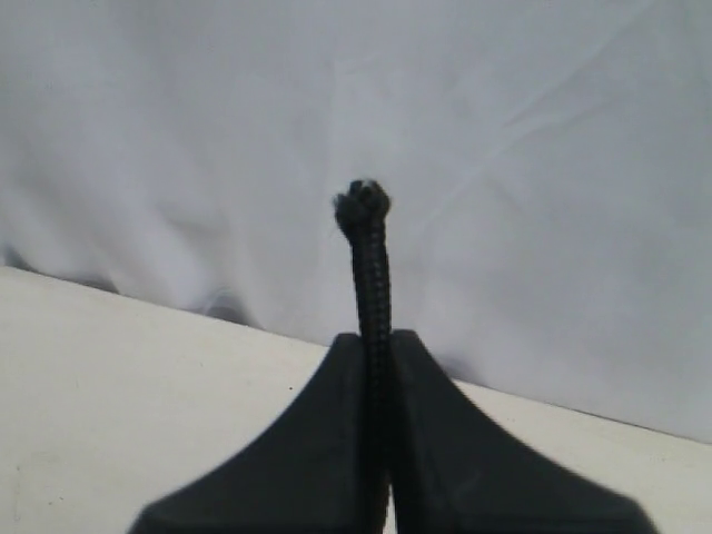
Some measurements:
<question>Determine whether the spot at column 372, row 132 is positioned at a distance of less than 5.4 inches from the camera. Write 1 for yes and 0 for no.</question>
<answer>0</answer>
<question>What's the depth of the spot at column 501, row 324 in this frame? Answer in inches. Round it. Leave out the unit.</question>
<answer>14</answer>
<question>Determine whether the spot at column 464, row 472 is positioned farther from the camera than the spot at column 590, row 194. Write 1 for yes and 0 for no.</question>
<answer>0</answer>
